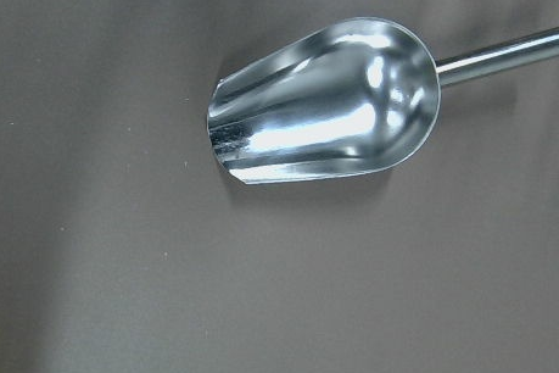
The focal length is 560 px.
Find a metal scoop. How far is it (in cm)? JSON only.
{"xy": [342, 103], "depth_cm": 36.8}
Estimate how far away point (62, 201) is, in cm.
37.2
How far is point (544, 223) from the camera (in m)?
0.42
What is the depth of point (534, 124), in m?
0.41
